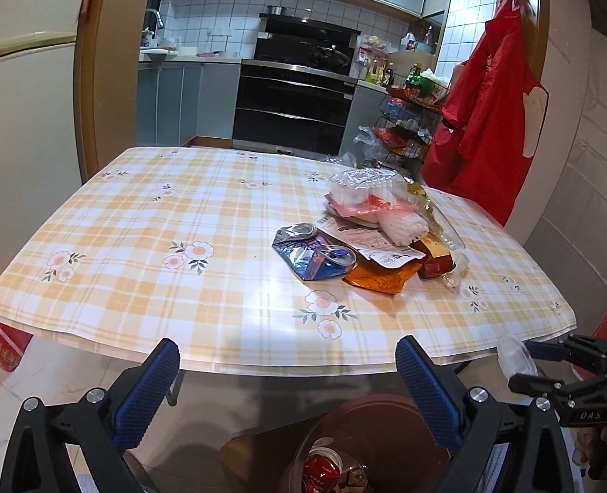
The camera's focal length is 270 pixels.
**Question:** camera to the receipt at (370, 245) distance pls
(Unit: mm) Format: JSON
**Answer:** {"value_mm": 378}

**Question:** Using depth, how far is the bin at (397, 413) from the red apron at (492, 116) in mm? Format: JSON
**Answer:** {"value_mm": 916}

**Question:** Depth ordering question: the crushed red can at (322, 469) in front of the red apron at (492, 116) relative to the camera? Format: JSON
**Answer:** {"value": true}

